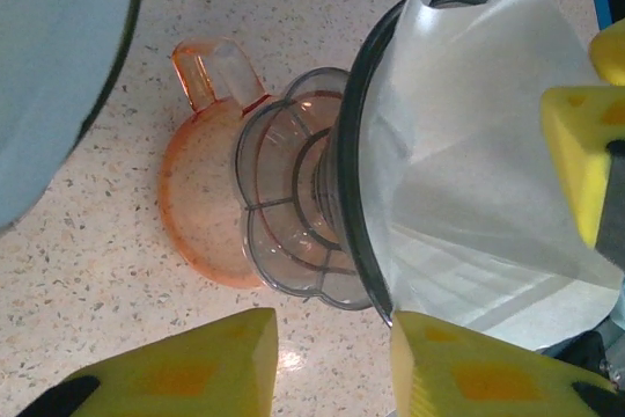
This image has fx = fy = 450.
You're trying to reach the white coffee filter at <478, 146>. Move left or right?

Right.

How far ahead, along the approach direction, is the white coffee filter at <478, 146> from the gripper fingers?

Approximately 2.6 inches.

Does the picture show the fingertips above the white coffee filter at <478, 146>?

No.

